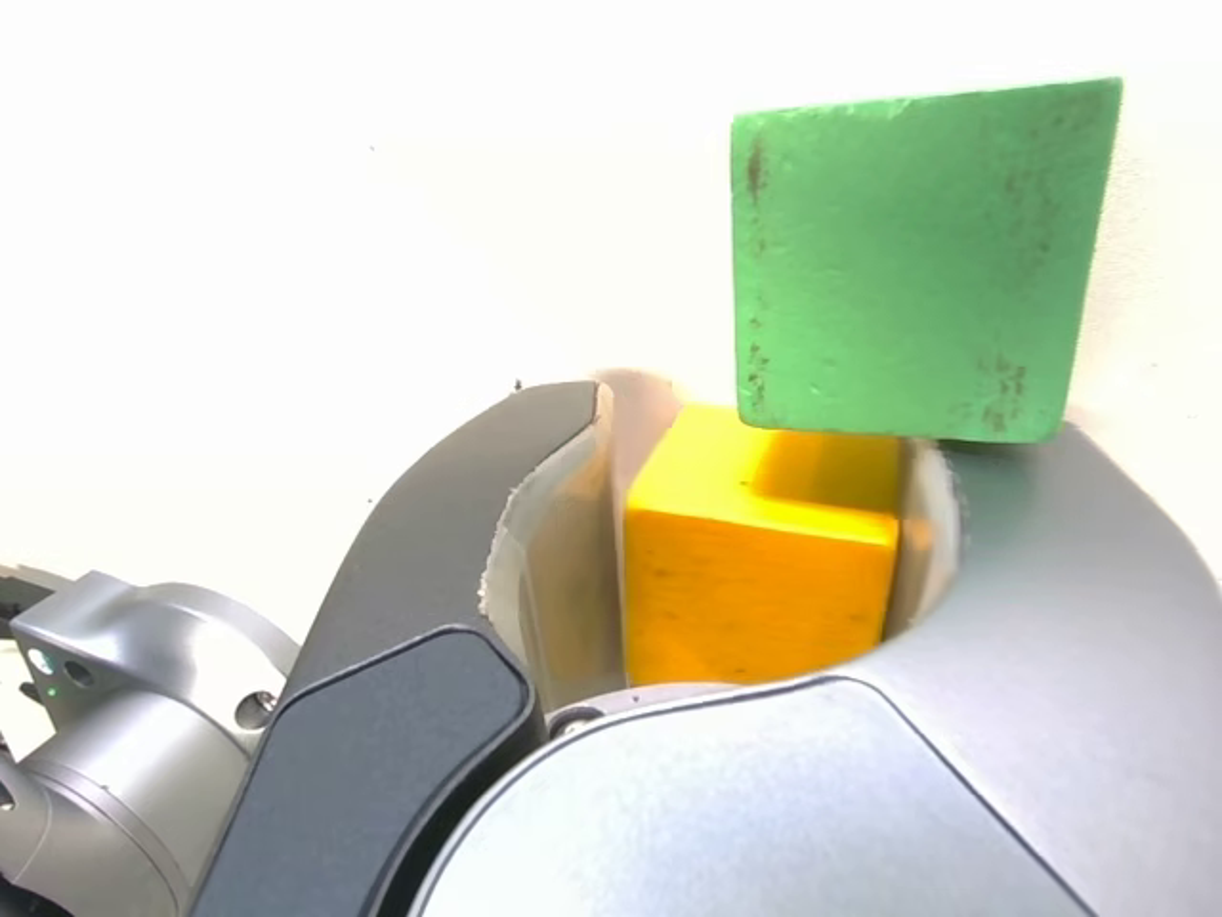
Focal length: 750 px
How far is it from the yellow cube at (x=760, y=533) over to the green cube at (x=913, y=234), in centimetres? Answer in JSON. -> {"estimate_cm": 4.4}
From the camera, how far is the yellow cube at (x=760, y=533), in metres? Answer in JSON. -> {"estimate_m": 0.105}
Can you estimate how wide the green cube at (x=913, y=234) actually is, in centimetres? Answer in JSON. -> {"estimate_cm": 3.8}
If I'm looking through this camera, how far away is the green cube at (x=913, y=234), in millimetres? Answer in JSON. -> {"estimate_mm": 83}
